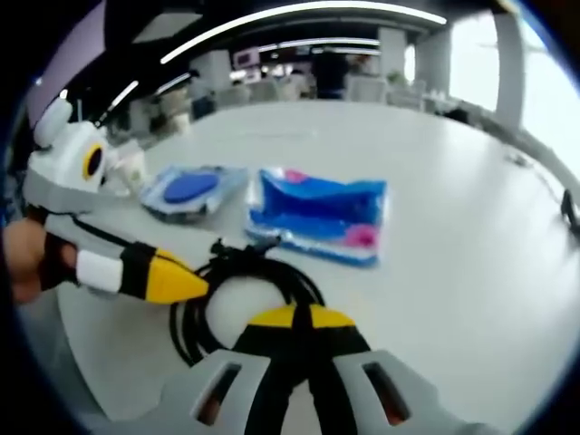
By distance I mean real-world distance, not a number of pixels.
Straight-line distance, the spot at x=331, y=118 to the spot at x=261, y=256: 51.2 cm.
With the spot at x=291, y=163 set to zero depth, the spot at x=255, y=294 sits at -15.6 cm.
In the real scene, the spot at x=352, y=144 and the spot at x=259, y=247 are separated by 28.7 cm, point to point.
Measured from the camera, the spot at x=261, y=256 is 15.6 cm away.
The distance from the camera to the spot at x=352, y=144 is 34.2 cm.
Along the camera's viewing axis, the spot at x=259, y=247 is 15.3 cm out.
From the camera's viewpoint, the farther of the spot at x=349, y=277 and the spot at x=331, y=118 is the spot at x=331, y=118.
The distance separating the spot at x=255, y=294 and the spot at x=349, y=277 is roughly 7.5 cm.
